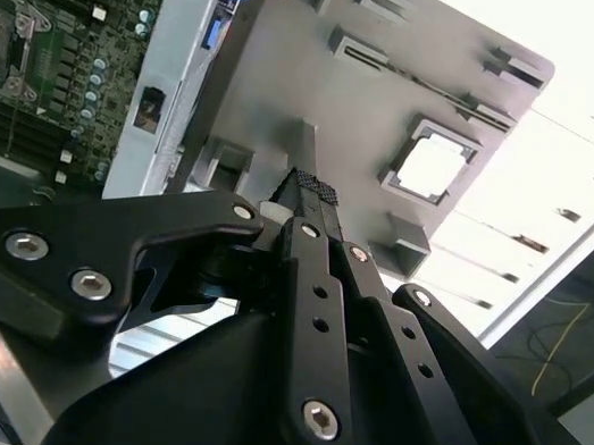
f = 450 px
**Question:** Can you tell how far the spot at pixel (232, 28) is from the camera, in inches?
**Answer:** 12.3 in

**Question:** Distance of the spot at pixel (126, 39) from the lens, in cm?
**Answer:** 31.2 cm

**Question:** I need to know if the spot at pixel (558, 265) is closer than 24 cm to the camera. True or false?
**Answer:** false

